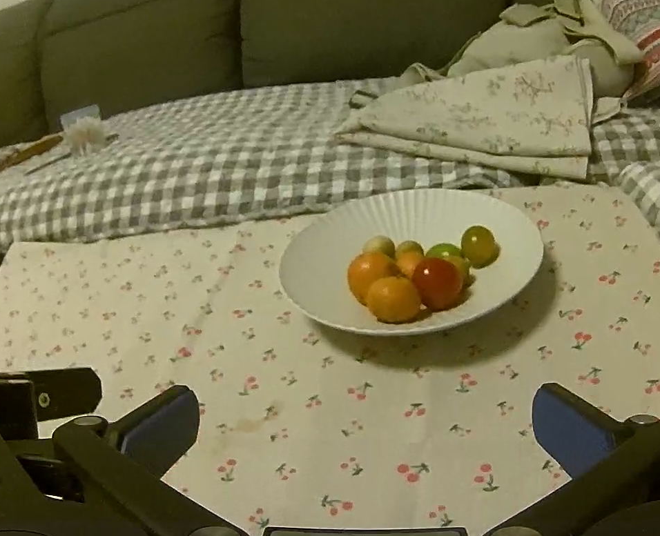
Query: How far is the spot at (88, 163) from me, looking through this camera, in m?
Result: 0.733 m
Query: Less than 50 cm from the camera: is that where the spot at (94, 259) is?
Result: no
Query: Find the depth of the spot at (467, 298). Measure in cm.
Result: 37.2 cm
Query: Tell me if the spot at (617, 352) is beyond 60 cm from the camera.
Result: no
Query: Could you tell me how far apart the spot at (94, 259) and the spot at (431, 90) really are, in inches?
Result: 20.4 in
